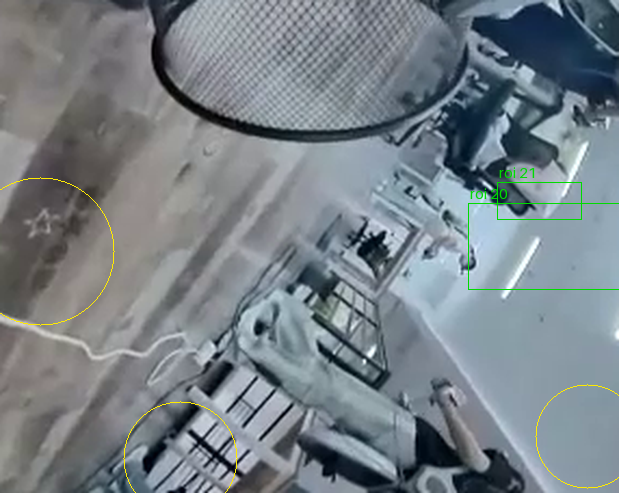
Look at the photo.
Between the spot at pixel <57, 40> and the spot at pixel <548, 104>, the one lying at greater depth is the spot at pixel <548, 104>.
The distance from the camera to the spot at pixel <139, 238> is 0.43 m.
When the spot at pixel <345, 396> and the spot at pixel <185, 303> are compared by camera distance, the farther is the spot at pixel <345, 396>.
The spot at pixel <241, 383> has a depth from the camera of 2.69 m.
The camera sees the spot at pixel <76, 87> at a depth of 0.20 m.
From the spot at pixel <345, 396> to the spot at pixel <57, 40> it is 1.61 m.
